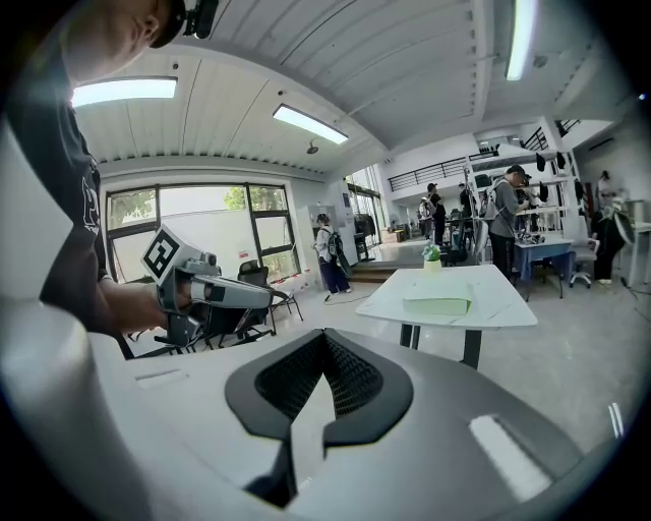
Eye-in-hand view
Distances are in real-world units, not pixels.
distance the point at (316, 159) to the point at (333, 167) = 73 centimetres
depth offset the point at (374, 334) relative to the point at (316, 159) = -163 centimetres
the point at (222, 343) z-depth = 169 centimetres
